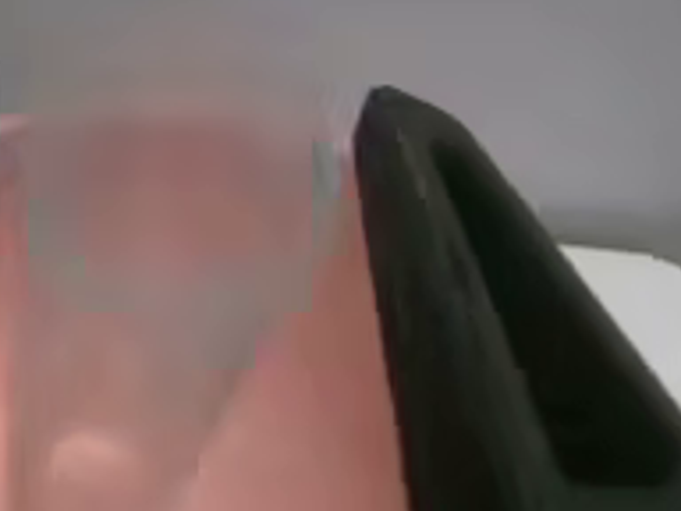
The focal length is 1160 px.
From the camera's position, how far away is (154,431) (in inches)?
9.47

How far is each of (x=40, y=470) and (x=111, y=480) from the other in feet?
0.049

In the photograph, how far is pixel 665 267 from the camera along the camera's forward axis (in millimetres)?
367

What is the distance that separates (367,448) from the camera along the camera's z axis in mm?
260

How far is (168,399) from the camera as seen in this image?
0.239 m

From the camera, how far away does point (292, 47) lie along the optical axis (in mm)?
276

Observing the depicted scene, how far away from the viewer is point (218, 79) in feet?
0.923

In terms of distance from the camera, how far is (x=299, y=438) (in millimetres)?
259

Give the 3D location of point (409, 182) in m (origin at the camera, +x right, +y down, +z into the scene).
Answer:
(0.006, -0.007, 0.109)

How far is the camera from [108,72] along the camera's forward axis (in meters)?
0.272

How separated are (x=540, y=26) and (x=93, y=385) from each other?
0.446 feet

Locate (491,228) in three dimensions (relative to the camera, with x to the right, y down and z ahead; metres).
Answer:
(0.012, -0.002, 0.104)

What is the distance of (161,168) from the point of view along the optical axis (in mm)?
228

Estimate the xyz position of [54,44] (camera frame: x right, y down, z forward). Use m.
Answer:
(-0.066, -0.049, 0.261)
